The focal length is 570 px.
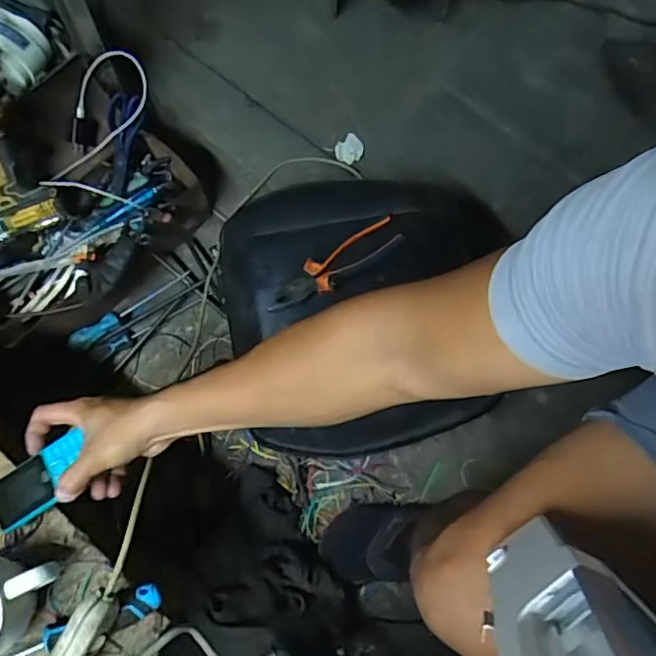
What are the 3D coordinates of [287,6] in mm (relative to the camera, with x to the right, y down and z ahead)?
(-86, -688, 1206)

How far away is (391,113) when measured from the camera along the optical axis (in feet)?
3.768

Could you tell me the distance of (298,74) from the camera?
1.186 m

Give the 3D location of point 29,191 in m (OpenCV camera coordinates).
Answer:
(-0.449, -0.205, 0.844)

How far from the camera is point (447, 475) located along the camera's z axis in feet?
3.142

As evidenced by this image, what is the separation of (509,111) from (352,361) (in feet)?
3.059

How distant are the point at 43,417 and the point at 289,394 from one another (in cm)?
27.4

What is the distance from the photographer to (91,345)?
0.930 m

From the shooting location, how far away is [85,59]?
35.25 inches

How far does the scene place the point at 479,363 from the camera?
1.218ft

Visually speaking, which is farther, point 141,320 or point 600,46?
point 600,46

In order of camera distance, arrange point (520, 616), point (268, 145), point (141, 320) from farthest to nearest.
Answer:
point (268, 145) > point (141, 320) > point (520, 616)

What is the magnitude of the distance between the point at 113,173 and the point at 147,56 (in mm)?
373

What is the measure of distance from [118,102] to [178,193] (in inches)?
7.22

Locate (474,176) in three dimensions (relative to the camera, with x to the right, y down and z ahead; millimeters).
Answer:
(288, -298, 1126)

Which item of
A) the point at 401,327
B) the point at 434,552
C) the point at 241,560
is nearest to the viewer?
the point at 401,327

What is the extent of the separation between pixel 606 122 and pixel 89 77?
0.985 meters

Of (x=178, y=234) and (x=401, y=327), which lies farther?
(x=178, y=234)

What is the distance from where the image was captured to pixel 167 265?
99.2cm

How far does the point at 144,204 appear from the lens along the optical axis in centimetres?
91.2

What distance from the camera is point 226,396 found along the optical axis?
497mm

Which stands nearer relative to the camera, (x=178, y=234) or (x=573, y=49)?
(x=178, y=234)

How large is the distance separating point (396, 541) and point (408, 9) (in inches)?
39.70
